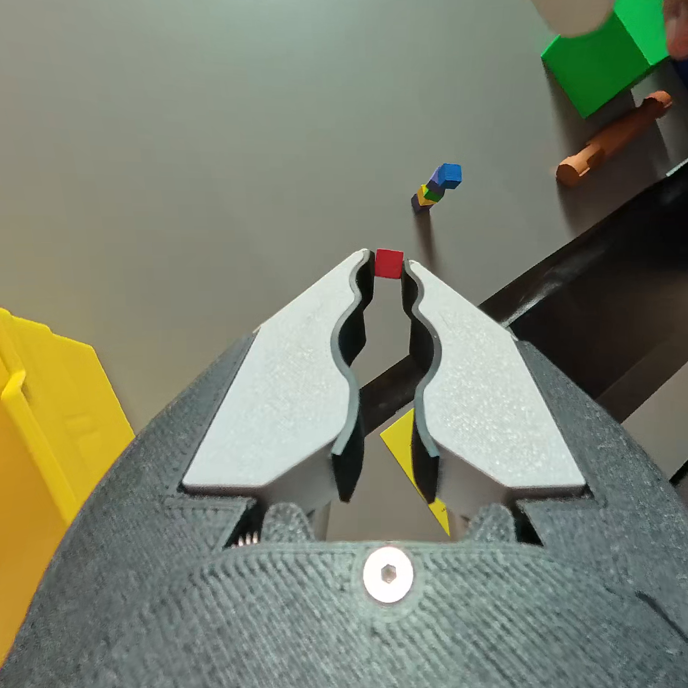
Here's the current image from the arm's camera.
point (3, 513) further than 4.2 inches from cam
yes
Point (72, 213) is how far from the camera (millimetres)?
around 227 millimetres
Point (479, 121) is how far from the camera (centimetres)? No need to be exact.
around 26 centimetres
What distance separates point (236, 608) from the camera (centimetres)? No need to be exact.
around 5 centimetres
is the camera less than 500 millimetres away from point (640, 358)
yes
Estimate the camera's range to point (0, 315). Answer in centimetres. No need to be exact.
around 14 centimetres
